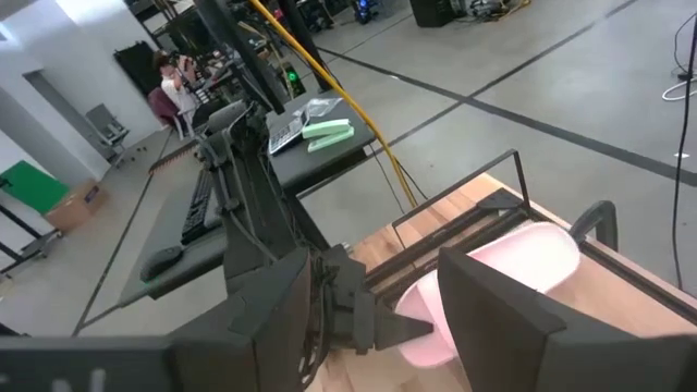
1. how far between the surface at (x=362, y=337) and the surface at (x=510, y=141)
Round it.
The distance is about 2.2 m.
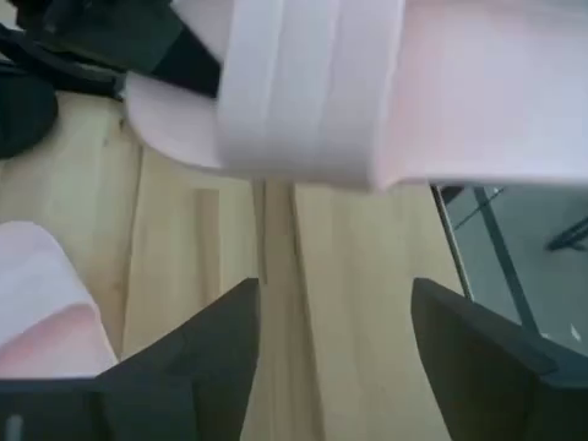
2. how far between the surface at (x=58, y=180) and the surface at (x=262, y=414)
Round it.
The distance is about 0.3 m.
